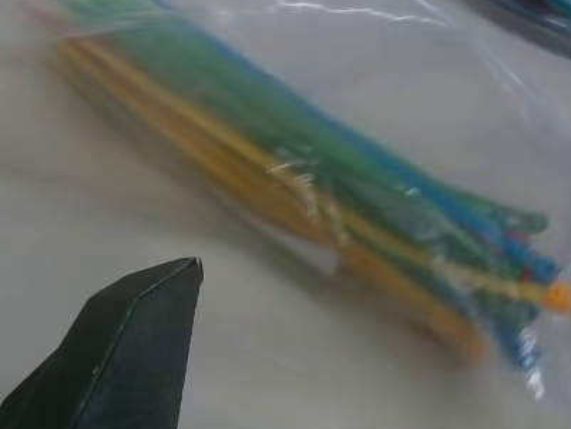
Operator: For my depth test, please say which of the surface at (372, 285) and the surface at (138, 274) is the farther object.
Robot: The surface at (372, 285) is further away.
Operator: Please tell me whether the surface at (292, 319) or the surface at (110, 365) is farther from the camera.
Robot: That's the surface at (292, 319).
Operator: Find the distance between the surface at (282, 304) and the camera. [cm]
Robot: The surface at (282, 304) sits about 14.7cm away.
